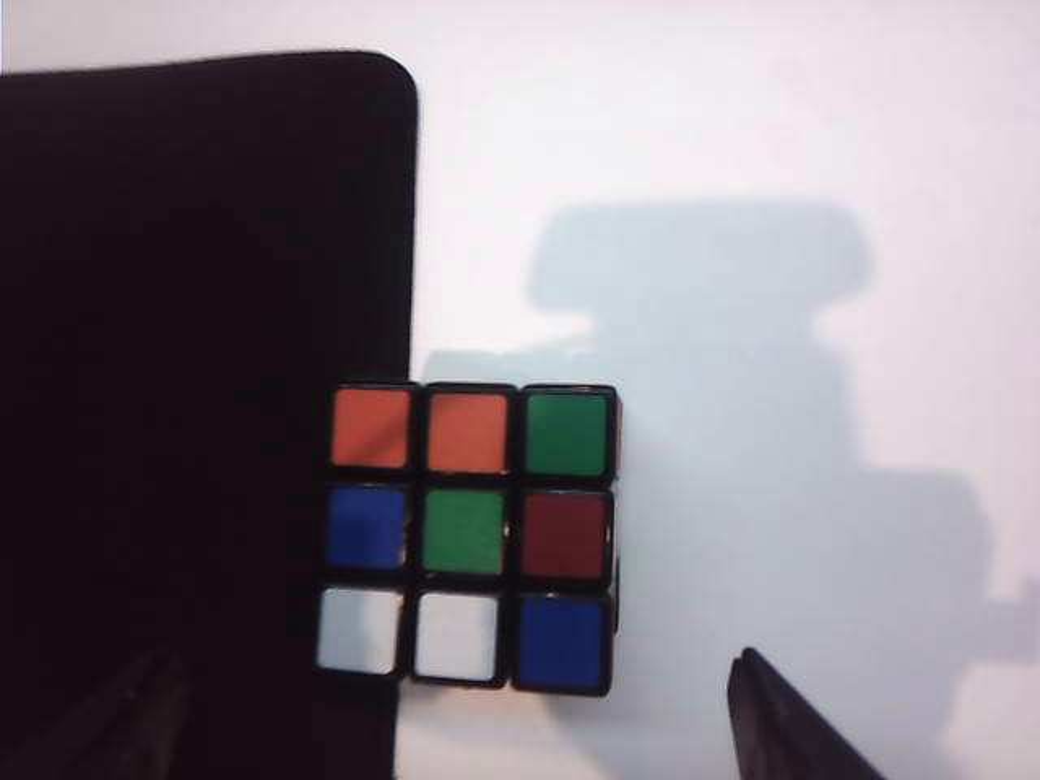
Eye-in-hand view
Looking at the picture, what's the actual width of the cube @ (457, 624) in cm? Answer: Approx. 1.6 cm.
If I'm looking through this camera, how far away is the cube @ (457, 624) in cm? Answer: Approx. 14.1 cm.
